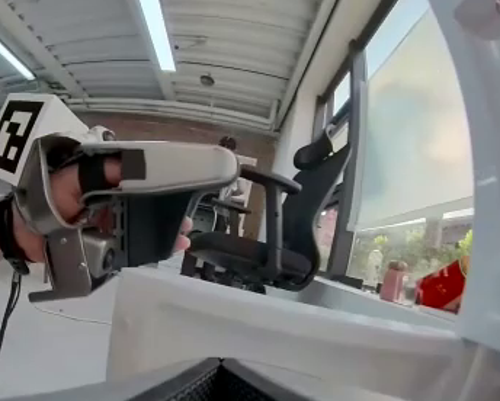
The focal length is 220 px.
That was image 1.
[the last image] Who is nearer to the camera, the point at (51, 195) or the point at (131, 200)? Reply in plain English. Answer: The point at (51, 195) is closest.
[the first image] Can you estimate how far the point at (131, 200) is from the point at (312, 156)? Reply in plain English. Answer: It's about 1.20 m.
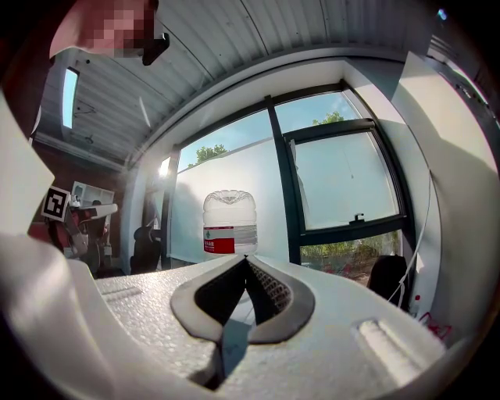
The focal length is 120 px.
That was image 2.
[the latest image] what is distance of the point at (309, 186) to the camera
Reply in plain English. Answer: 0.84 m, roughly.
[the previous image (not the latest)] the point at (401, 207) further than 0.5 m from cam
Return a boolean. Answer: true
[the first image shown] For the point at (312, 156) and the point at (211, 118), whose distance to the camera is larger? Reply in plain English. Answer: The point at (211, 118) is farther.
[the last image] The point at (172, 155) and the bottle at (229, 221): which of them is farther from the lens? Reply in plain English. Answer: The point at (172, 155).
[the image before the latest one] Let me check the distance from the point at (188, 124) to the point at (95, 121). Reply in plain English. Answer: Around 1.89 m.
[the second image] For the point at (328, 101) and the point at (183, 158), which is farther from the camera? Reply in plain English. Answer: Probably the point at (183, 158).
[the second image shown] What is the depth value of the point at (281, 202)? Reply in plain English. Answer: Around 0.93 m.
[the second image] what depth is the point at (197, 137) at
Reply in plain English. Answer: Close to 1.61 m.
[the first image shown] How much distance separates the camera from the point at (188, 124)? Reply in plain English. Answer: Depth: 3.81 m.
